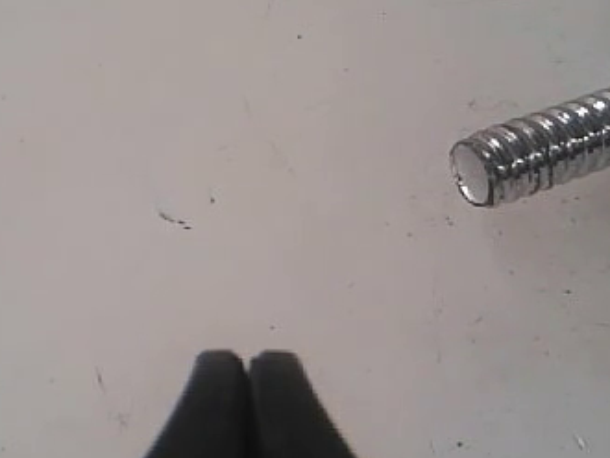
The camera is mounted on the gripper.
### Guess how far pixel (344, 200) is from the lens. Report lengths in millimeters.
320 mm

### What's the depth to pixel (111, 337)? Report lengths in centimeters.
27.8 cm

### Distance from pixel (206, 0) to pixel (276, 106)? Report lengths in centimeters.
8.9 cm

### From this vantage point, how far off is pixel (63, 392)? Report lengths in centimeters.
26.4 cm

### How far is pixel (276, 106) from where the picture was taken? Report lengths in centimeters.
35.7 cm

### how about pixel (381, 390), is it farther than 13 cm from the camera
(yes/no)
Yes

